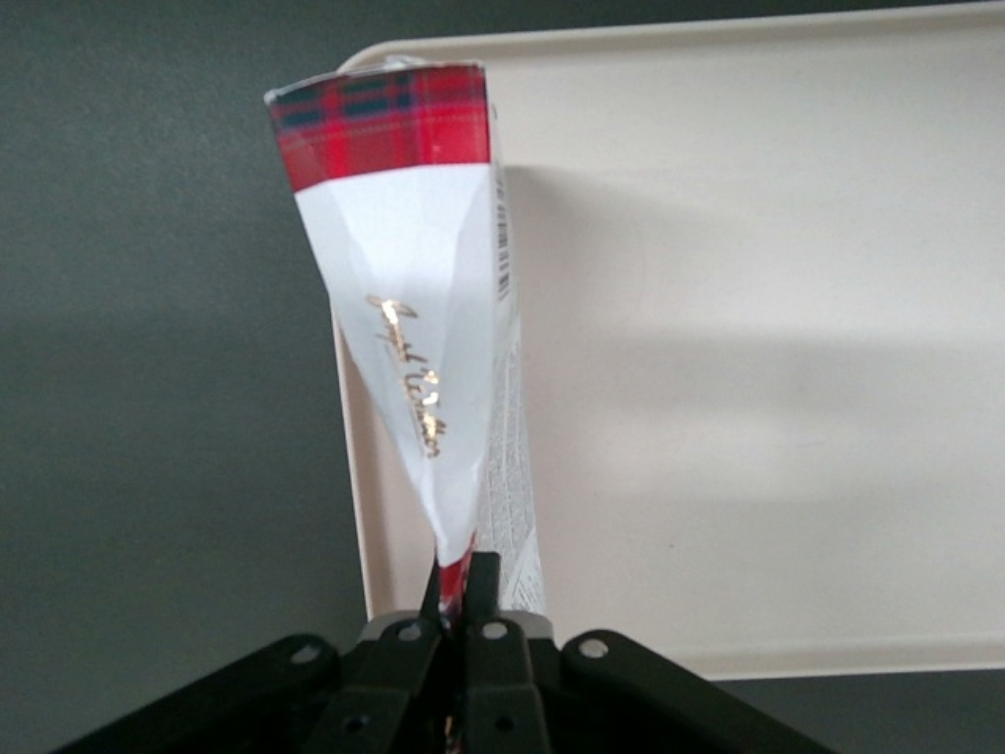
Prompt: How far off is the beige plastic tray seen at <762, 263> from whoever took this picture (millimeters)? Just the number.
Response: 237

